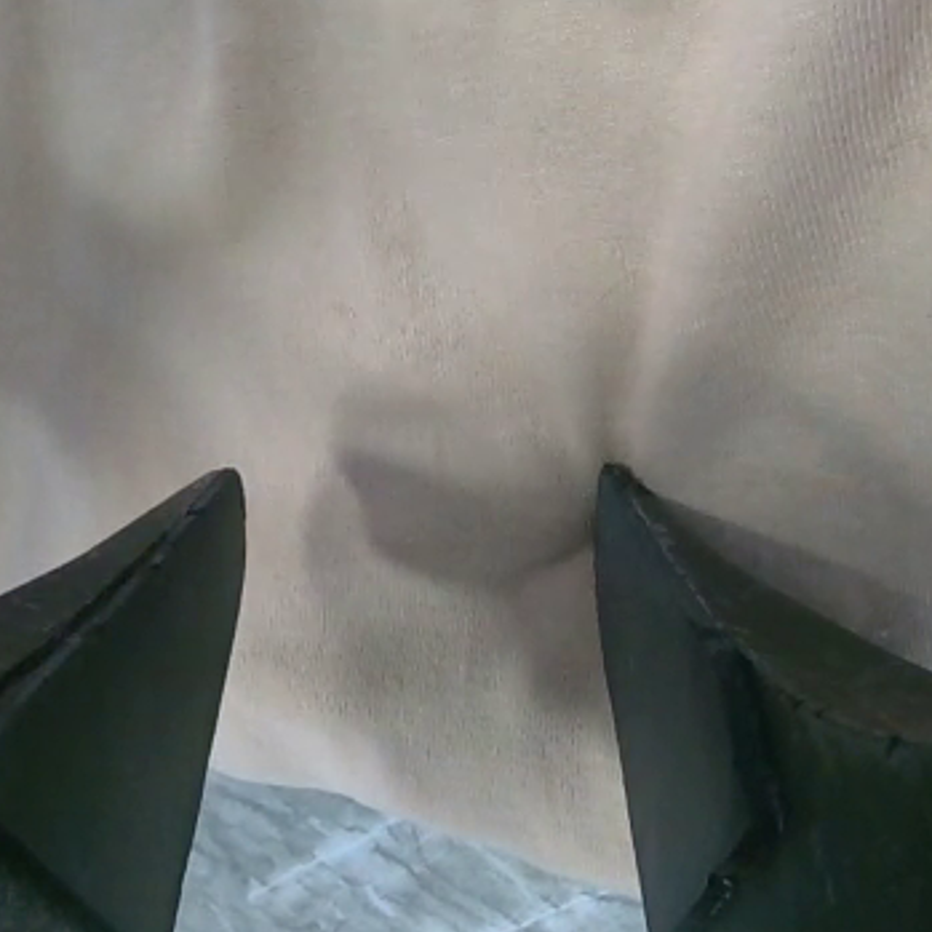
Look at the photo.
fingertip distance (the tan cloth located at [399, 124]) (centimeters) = 5
